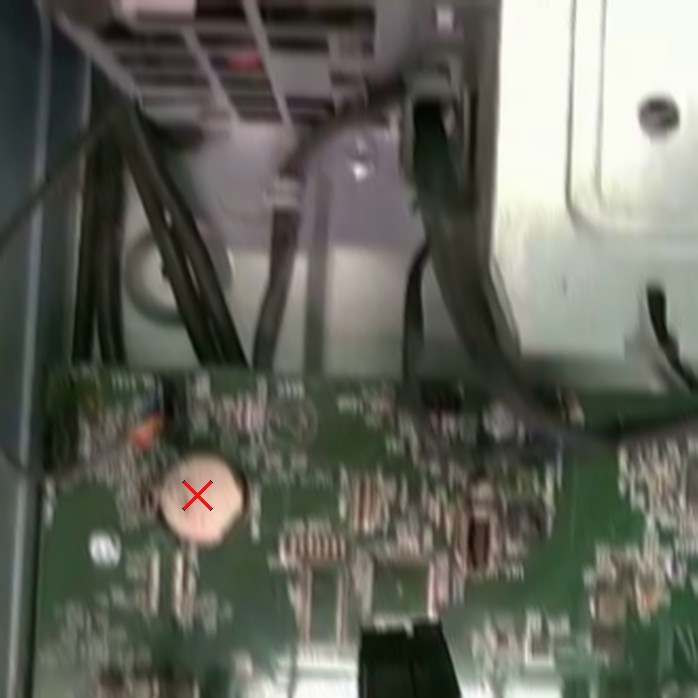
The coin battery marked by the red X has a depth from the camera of 7.8 inches.
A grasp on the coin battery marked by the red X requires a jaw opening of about 0.8 inches.
